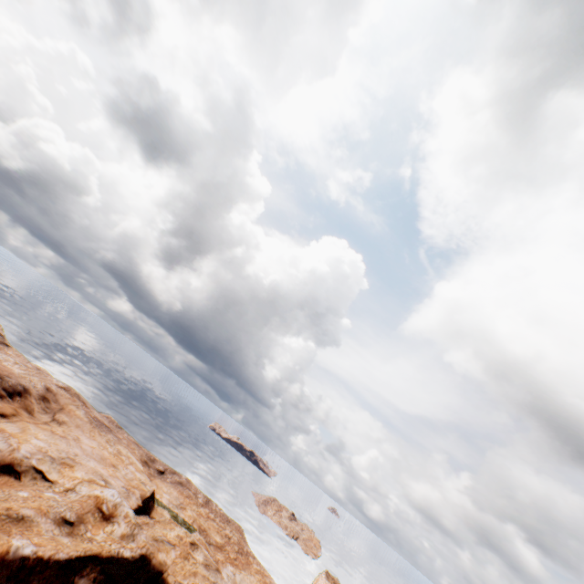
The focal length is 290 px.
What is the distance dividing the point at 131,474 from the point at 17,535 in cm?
1664

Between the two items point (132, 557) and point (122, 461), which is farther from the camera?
point (122, 461)

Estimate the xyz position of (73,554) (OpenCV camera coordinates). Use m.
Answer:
(-12.22, 14.67, 16.33)

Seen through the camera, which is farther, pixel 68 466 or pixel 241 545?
pixel 241 545

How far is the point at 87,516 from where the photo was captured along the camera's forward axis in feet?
63.6

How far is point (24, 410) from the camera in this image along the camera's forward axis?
80.8 ft

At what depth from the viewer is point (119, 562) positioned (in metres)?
18.2

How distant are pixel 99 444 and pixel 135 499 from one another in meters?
6.89

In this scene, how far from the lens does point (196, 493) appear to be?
144 ft

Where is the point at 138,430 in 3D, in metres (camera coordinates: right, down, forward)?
(-41.66, 37.46, 79.12)

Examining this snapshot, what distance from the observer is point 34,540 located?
15555 millimetres

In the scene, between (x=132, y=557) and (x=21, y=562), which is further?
(x=132, y=557)

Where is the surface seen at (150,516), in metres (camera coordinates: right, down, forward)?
(-14.43, 22.87, 29.69)

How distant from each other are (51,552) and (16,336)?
8603 centimetres

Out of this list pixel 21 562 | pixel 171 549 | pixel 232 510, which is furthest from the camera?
pixel 232 510

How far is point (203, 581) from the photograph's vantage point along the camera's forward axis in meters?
21.4

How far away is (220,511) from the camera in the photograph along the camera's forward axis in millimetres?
45438

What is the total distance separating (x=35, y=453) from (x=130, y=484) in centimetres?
1015

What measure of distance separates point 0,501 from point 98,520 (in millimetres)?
5896

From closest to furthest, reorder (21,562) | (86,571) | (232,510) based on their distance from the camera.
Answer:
(21,562) → (86,571) → (232,510)

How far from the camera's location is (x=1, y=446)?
19.9 meters

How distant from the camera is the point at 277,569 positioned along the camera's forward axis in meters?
63.0

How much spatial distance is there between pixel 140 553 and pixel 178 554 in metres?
3.76
